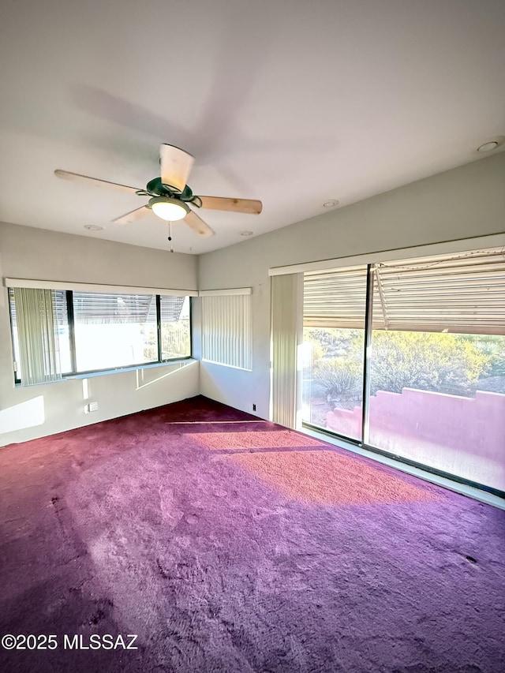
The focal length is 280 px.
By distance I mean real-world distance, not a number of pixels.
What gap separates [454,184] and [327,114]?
1396 mm

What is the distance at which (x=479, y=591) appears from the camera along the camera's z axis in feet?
5.25

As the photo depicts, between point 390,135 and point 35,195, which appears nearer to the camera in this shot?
point 390,135

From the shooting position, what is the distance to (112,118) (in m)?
1.51

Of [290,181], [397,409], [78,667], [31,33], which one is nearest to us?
[31,33]

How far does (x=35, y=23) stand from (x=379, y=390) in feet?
11.2

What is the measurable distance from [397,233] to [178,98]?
6.88ft

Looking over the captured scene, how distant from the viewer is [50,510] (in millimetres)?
2248

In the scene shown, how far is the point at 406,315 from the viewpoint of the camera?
275 cm

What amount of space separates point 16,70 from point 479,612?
3.48 m

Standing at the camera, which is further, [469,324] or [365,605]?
[469,324]

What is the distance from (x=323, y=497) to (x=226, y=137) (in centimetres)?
280

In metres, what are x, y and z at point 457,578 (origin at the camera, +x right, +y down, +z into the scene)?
(1.23, 1.46, 1.68)

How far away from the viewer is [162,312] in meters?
4.75

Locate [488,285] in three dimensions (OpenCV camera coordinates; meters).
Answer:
(1.95, -0.43, 2.31)

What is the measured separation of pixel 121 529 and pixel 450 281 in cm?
336

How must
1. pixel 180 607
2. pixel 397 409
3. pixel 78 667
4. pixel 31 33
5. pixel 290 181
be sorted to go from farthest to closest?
1. pixel 397 409
2. pixel 290 181
3. pixel 180 607
4. pixel 78 667
5. pixel 31 33

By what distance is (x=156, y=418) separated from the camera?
4.12 meters

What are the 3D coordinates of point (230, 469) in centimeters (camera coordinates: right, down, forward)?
(-22, 135, 283)

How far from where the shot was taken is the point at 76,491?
249cm

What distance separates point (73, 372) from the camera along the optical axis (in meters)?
3.83

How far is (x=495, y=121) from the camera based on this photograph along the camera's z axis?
1640mm

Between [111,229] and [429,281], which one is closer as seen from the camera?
[429,281]
